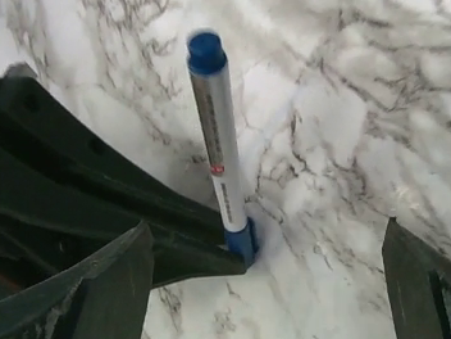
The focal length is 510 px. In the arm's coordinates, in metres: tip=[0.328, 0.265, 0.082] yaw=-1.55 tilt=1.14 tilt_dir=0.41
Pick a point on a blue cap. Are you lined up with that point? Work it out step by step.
Blue cap: at (206, 57)
Where the gripper would land if lowered straight down: (383, 236)
Gap right in the image ≈ 0.005 m (measured parallel to the ground, though from here the point appears left of the landing spot)
Gap up in the image ≈ 0.047 m
Image right, in the arm's axes = (cos(yaw), sin(yaw)) = (cos(-1.55), sin(-1.55)) = (0.021, -1.000)
Image up, in the arm's axes = (-sin(yaw), cos(yaw)) = (1.000, 0.021)
Move = gap right × image right + gap up × image up = 0.005 × (0.021, -1.000) + 0.047 × (1.000, 0.021) = (0.047, -0.004) m
Goal = tip + move = (0.328, 0.265) + (0.047, -0.004) = (0.375, 0.261) m
Distance to move = √(0.047² + (-0.004)²) = 0.047 m
Lined up (within 0.02 m)? 0.047 ≥ 0.02, so no
